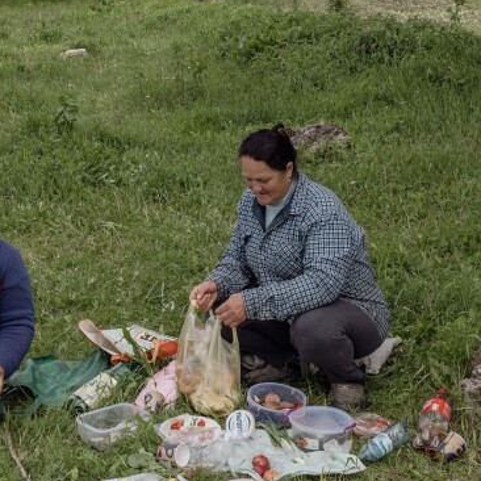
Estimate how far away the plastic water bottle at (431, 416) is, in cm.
403.9
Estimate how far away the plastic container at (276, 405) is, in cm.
439.1
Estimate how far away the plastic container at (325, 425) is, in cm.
407.8
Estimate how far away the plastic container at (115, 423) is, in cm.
420.3
